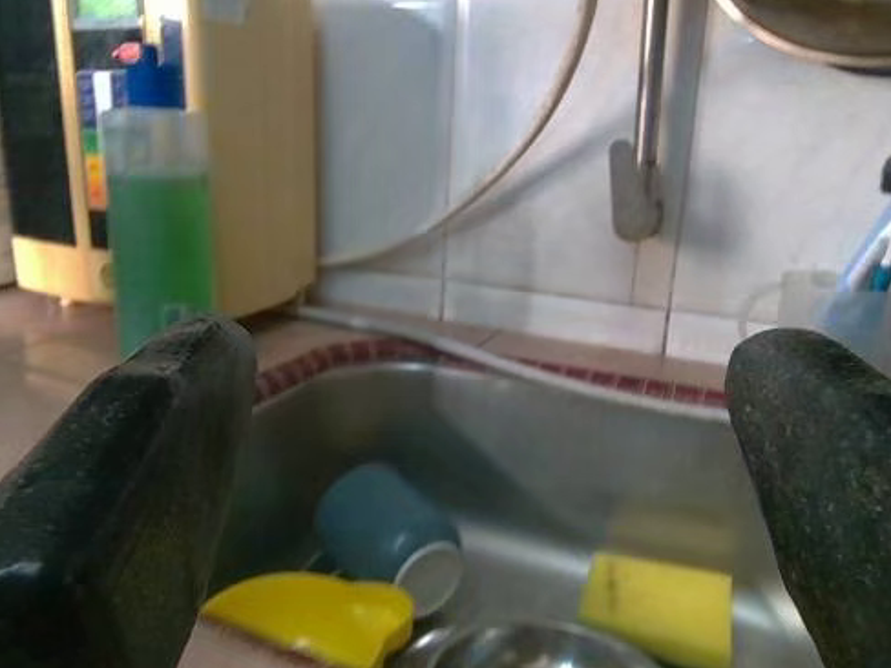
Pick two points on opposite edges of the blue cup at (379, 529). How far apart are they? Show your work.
Physical size ~ 11.5 cm
Endpoints: (329, 487), (454, 592)
Apparent size = sqrt((454 - 329)**2 + (592 - 487)**2) = 163 px
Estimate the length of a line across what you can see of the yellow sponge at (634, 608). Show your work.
Physical size ~ 9.5 cm
Endpoints: (581, 599), (732, 627)
Apparent size = sqrt((732 - 581)**2 + (627 - 599)**2) = 154 px
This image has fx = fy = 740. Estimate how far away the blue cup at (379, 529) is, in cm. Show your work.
Distance from the camera = focal length * physical size / apparent size = 740 * 11.5 / 163 = 52.2 cm
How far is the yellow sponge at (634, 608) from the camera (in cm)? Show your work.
Distance from the camera = focal length * physical size / apparent size = 740 * 9.5 / 154 = 45.6 cm
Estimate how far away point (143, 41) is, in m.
0.51
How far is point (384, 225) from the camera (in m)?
0.67
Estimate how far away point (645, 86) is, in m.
0.52
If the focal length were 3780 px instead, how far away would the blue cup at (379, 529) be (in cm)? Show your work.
Distance from the camera = focal length * physical size / apparent size = 3780 * 11.5 / 163 = 266.7 cm
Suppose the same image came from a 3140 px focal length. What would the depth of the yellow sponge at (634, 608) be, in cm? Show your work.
Distance from the camera = focal length * physical size / apparent size = 3140 * 9.5 / 154 = 193.7 cm
